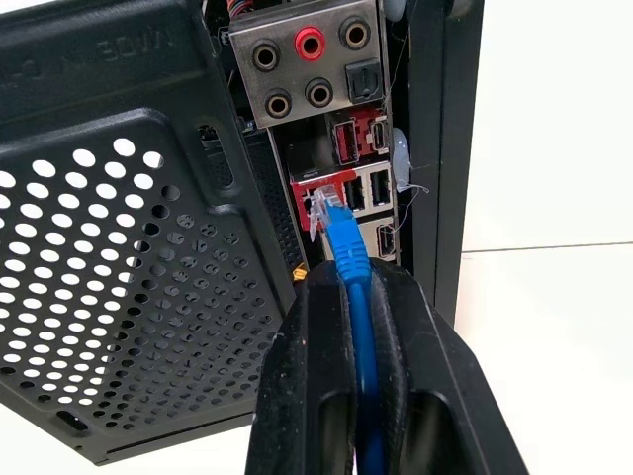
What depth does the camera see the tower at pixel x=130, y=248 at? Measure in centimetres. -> Maybe 12.1 centimetres.
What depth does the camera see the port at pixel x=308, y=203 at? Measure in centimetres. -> Maybe 12.5 centimetres.
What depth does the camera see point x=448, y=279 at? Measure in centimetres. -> Maybe 15.5 centimetres.
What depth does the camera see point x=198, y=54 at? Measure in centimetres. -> Maybe 9.1 centimetres.
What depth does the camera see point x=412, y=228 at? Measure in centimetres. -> Maybe 13.7 centimetres.
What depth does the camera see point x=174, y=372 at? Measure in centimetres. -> Maybe 16.6 centimetres.
